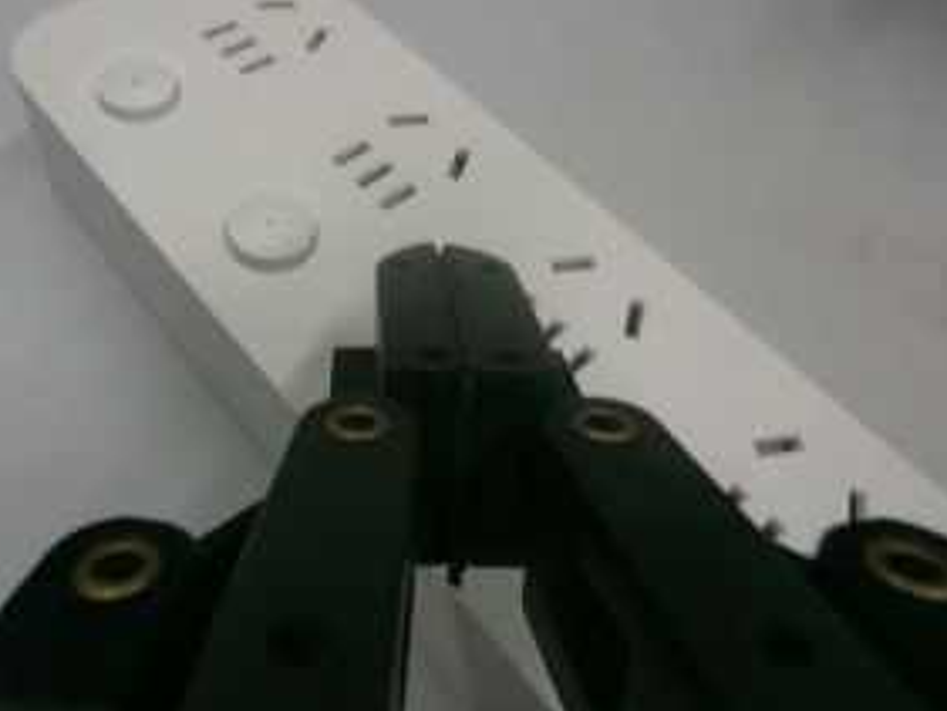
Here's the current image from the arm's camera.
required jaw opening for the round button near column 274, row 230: 14 mm
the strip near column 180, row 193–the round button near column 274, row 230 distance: 19 mm
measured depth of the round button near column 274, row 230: 119 mm
